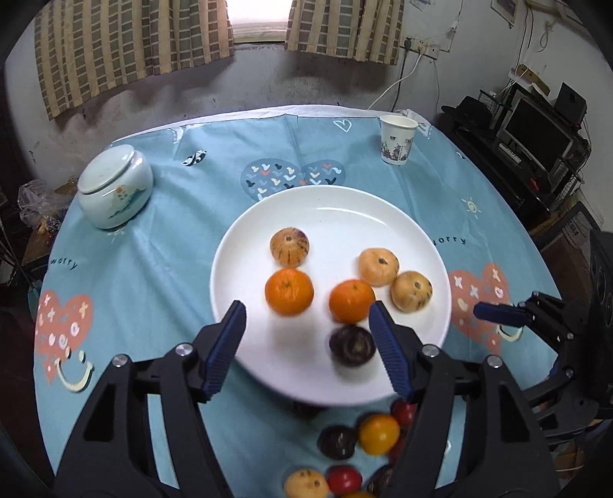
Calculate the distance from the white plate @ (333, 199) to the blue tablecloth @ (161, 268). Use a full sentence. distance from the white plate @ (333, 199) to the blue tablecloth @ (161, 268) is roughly 23.4 centimetres
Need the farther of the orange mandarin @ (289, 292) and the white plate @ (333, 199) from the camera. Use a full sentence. Between the orange mandarin @ (289, 292) and the white plate @ (333, 199), the greater distance from the camera belongs to the white plate.
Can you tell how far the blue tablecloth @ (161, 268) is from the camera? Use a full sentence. Judging by eye, the blue tablecloth @ (161, 268) is 24.0 centimetres from the camera.
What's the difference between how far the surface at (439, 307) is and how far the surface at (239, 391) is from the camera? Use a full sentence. The distance from the camera to the surface at (439, 307) minus the distance to the surface at (239, 391) comes out to 4.3 centimetres.
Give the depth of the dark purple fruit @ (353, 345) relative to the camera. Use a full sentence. Judging by eye, the dark purple fruit @ (353, 345) is 19.1 centimetres from the camera.
